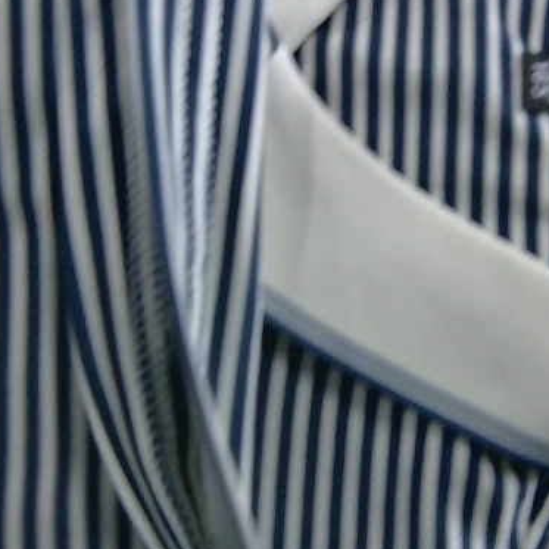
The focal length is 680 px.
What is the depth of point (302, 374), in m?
0.15
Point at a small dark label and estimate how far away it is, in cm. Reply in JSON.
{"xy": [548, 93], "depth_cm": 15.9}
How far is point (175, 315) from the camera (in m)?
0.14
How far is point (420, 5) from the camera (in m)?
0.16
